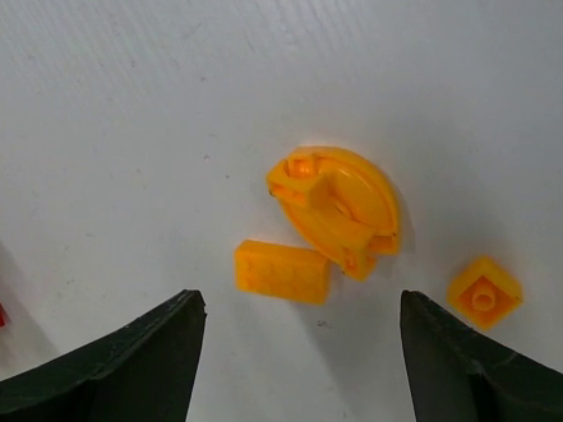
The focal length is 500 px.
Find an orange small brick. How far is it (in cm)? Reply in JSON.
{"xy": [281, 272], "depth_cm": 16.7}
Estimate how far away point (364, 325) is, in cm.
17.7
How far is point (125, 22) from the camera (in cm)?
15.3
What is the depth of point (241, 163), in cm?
16.3
